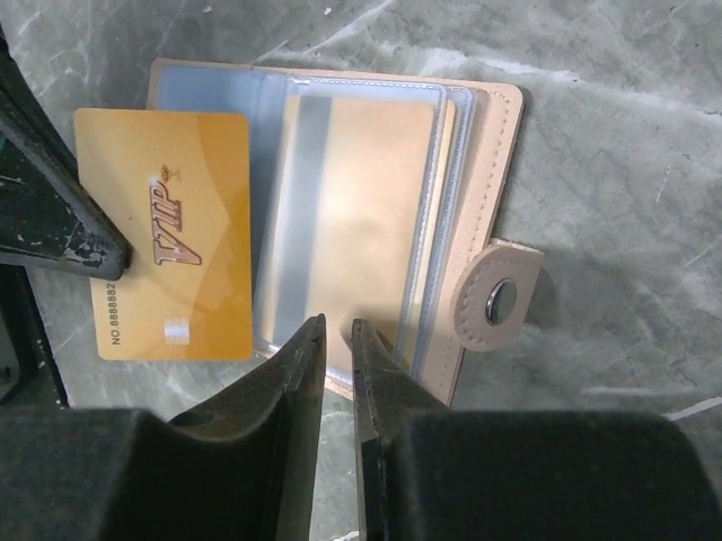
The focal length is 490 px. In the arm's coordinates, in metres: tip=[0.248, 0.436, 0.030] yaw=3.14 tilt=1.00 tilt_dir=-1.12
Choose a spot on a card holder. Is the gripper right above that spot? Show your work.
Card holder: pixel (438, 316)
Spot straight below the gripper: (364, 324)
Error right in the picture ≈ 0.028 m
Error up in the picture ≈ 0.004 m
Picture right, in the arm's axes = (cos(yaw), sin(yaw)) = (cos(3.14), sin(3.14)) = (-1.000, 0.002)
Picture up, in the arm's axes = (-sin(yaw), cos(yaw)) = (-0.002, -1.000)
Move = error right · picture right + error up · picture up = 0.028 · (-1.000, 0.002) + 0.004 · (-0.002, -1.000) = (-0.028, -0.004) m
Goal = tip + move = (0.248, 0.436) + (-0.028, -0.004) = (0.220, 0.432) m
Distance to move = √((-0.028)² + (-0.004)²) = 0.028 m
Lined up (within 0.02 m)? 0.028 ≥ 0.02, so no
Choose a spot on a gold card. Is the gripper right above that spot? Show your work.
Gold card: pixel (163, 158)
Spot straight below the gripper: (364, 324)
Error right in the picture ≈ -0.050 m
Error up in the picture ≈ 0.054 m
Picture right, in the arm's axes = (cos(yaw), sin(yaw)) = (cos(3.14), sin(3.14)) = (-1.000, 0.002)
Picture up, in the arm's axes = (-sin(yaw), cos(yaw)) = (-0.002, -1.000)
Move = error right · picture right + error up · picture up = -0.050 · (-1.000, 0.002) + 0.054 · (-0.002, -1.000) = (0.050, -0.054) m
Goal = tip + move = (0.248, 0.436) + (0.050, -0.054) = (0.298, 0.382) m
Distance to move = √(0.050² + (-0.054)²) = 0.074 m
Lined up (within 0.02 m)? 0.074 ≥ 0.02, so no
